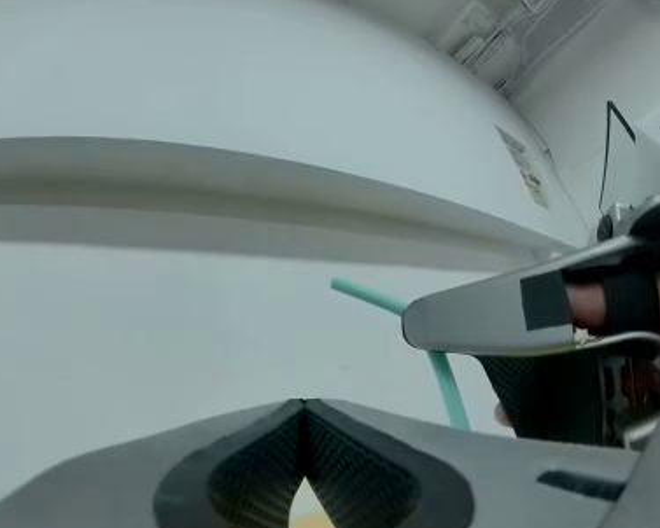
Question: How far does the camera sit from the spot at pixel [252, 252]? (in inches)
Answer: 23.6 in.

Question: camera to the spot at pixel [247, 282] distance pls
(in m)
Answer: 0.568 m.

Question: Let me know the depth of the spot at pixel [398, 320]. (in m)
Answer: 0.725 m.

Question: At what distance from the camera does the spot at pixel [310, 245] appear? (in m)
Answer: 0.680 m.

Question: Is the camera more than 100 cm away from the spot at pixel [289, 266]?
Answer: No.

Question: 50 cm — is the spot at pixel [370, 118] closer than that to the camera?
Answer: No.

